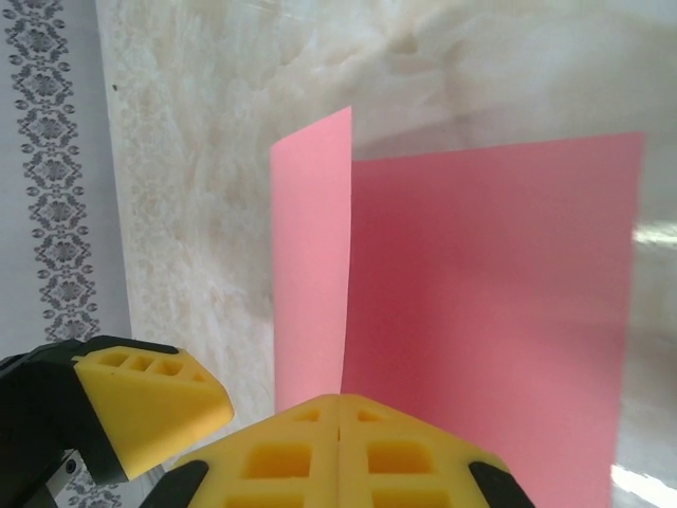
distance from camera to the desk at pixel <190, 212>, in centimeters? Number only.
32.2
Need depth of the spot at pixel <574, 88> from the camera. (in centimeters) Number only.
9.5
What is the depth value of the spot at pixel <444, 205>, in centimeters? Number only.
12.8
Measure the desk at pixel <190, 212> to the spot at pixel <69, 252>, straight line. (in centimeters) Number only.
38.5
What is the direct line distance between the spot at pixel <574, 88> and the spot at pixel <658, 285>, in centimeters? Number only.
4.7
Quick one: depth of the spot at pixel <559, 18>, in centimeters? Number only.
9.6
